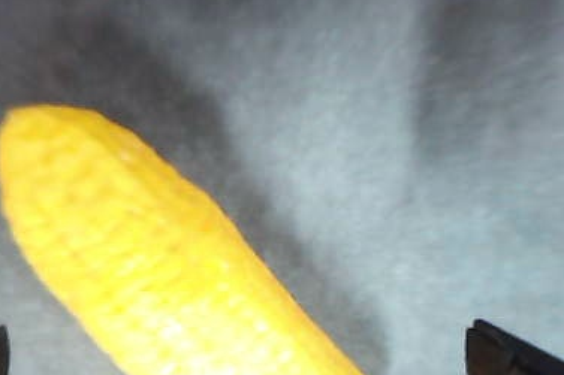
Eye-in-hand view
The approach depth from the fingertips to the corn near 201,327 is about 0.8 cm.
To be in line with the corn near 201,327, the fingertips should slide 0.8 cm left.
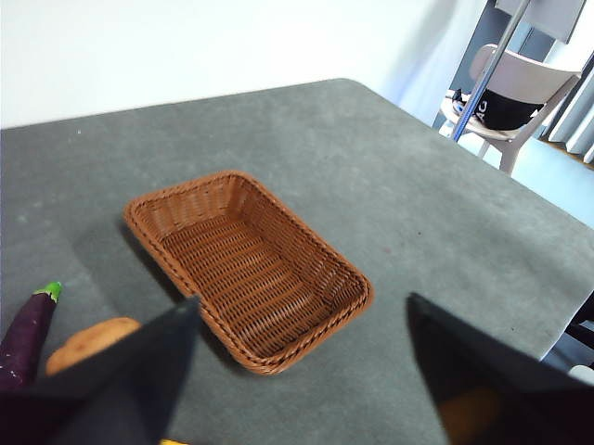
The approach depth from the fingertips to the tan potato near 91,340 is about 21.6 cm.
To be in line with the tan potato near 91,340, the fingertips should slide 19.8 cm left.
